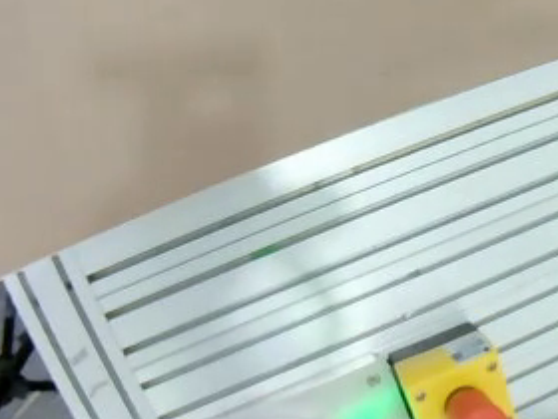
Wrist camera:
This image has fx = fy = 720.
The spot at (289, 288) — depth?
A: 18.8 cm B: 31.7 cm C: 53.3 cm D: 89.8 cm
C: 53.3 cm
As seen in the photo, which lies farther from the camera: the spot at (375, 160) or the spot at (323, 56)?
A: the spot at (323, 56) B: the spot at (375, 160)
B: the spot at (375, 160)
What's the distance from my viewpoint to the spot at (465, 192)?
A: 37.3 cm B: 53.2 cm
B: 53.2 cm
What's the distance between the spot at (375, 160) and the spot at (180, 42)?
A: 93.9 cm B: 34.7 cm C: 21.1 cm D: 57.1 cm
C: 21.1 cm
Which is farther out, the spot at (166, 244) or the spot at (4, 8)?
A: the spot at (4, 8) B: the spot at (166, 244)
B: the spot at (166, 244)
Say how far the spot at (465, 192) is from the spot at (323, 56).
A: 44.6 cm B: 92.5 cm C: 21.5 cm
C: 21.5 cm
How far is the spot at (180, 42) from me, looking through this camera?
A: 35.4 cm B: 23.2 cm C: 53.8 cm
A: 35.4 cm
